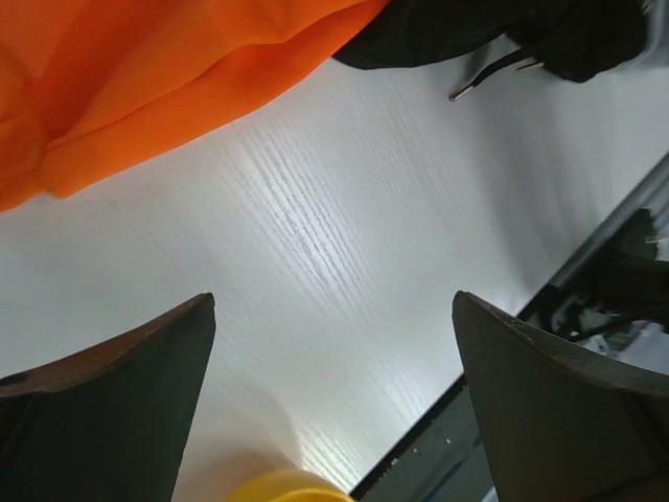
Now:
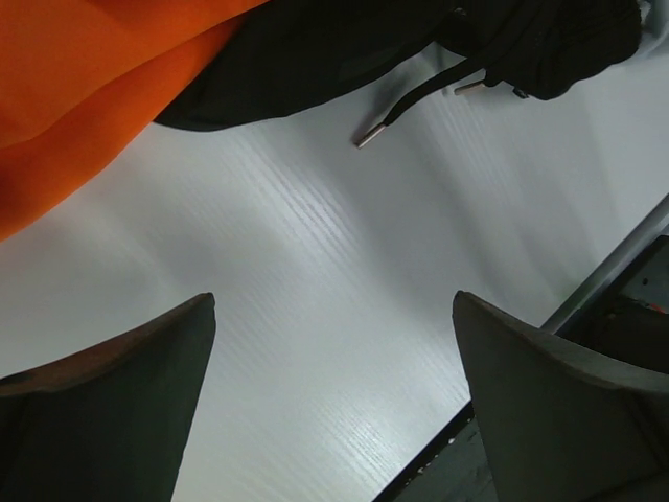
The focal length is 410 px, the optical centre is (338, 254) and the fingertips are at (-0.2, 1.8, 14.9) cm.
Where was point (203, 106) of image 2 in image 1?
[375, 45]
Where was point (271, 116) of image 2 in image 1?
[407, 65]
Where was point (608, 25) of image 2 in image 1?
[626, 31]
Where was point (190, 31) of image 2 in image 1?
out of view
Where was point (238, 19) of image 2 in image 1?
out of view
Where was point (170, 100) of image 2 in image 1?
[349, 39]
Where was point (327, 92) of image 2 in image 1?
[446, 52]
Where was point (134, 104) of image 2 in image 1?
[334, 35]
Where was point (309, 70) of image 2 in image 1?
[442, 33]
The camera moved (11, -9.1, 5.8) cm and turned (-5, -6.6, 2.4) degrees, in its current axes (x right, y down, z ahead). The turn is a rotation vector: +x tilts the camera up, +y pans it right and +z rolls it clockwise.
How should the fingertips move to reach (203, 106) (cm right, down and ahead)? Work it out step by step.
Match in image 1: (375, 45)
Lens distortion: small
With the camera's turn undone = (375, 45) rotated by (5, 6.6, -2.4) degrees = (416, -9)
Parallax in x = 416 − 203 = 213 px
Pixels from centre = 416 − 338 = 78 px
Depth = (focal length × move right − pixels from centre × move ahead) ÷ parallax = (410 × 11 − 78 × 5.8) ÷ 213 = (4510 − 452.4) ÷ 213 = 4057.6 ÷ 213 = 19.0 cm
Right of the camera = (x − centre x) × depth ÷ focal length = (203 − 338) × 19.0 ÷ 410 = -6.3 cm
Down from the camera = (y − centre y) × depth ÷ focal length = (106 − 254) × 19.0 ÷ 410 = -6.9 cm
From the fingertips = (right, down, depth) − fingertips = (-6.3, -6.9, 19.0) − (-0.2, 1.8, 14.9) = (-6.1, -8.7, 4.1) cm
Between the fingers? no
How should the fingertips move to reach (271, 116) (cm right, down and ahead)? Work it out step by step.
Match in image 1: (407, 65)
Lens distortion: small
With the camera's turn undone = (407, 65) rotated by (5, 6.6, -2.4) degrees = (452, 10)
Parallax in x = 452 − 271 = 181 px
Pixels from centre = 452 − 338 = 114 px
Depth = (focal length × move right − pixels from centre × move ahead) ÷ parallax = (410 × 11 − 114 × 5.8) ÷ 181 = (4510 − 661.2) ÷ 181 = 3848.8 ÷ 181 = 21.3 cm
Right of the camera = (x − centre x) × depth ÷ focal length = (271 − 338) × 21.3 ÷ 410 = -3.5 cm
Down from the camera = (y − centre y) × depth ÷ focal length = (116 − 254) × 21.3 ÷ 410 = -7.2 cm
From the fingertips = (right, down, depth) − fingertips = (-3.5, -7.2, 21.3) − (-0.2, 1.8, 14.9) = (-3.3, -9.0, 6.4) cm
Between the fingers? no
